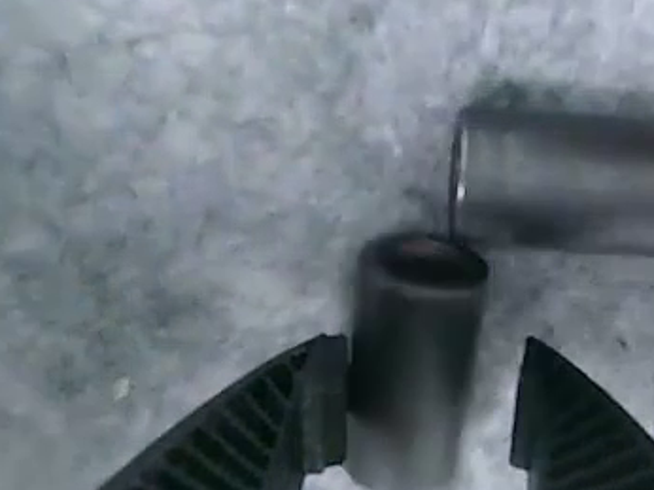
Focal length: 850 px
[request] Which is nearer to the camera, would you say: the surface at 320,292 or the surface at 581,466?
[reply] surface at 581,466
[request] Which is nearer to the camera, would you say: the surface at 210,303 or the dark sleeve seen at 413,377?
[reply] dark sleeve seen at 413,377
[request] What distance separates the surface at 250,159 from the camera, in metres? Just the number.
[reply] 0.12
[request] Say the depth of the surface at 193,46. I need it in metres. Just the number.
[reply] 0.12
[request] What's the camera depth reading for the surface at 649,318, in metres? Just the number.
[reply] 0.12
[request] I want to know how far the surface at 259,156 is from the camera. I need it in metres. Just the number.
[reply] 0.12
